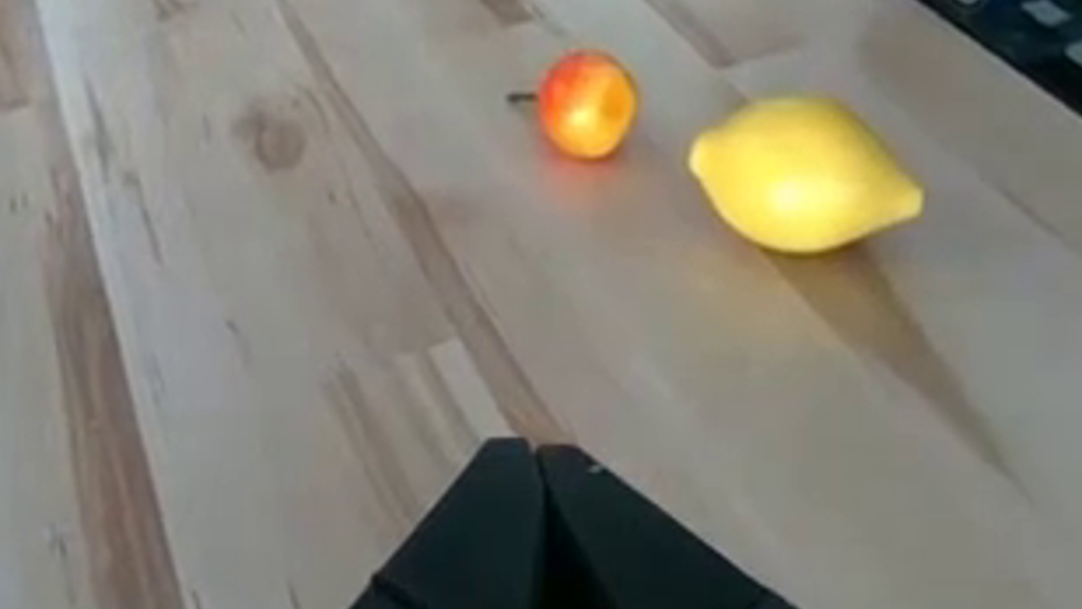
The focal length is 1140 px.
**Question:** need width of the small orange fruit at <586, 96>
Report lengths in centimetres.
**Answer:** 3.0 centimetres.

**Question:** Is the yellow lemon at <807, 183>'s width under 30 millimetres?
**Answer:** No.

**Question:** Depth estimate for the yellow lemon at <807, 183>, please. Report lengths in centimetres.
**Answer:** 31.0 centimetres.

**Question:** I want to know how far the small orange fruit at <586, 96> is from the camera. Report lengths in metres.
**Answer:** 0.355 metres.

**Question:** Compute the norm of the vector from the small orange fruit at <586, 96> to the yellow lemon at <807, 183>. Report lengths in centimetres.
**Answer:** 7.8 centimetres.

